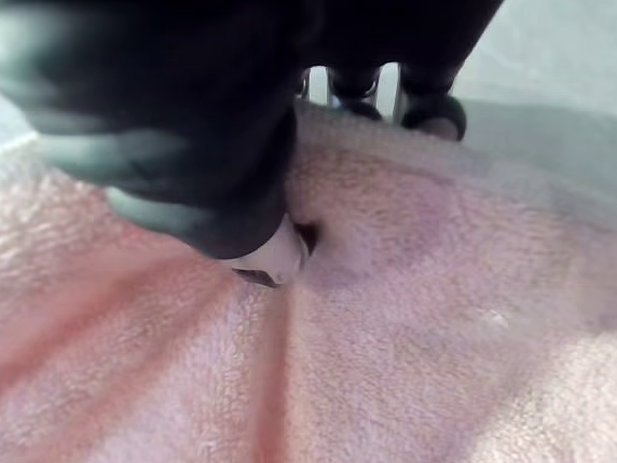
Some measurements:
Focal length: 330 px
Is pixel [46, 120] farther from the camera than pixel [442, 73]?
no
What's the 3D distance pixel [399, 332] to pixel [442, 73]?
Best guess: 8.5 cm.
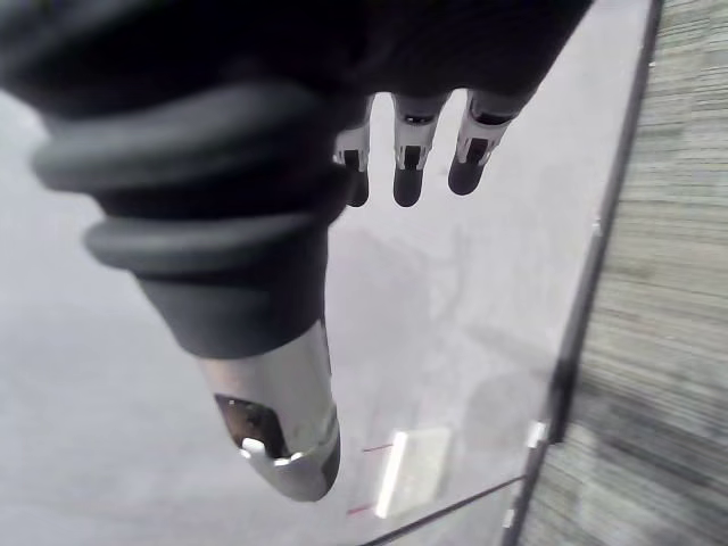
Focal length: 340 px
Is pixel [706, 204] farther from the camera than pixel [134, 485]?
yes
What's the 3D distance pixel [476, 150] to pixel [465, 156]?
Best guess: 0.5 cm.
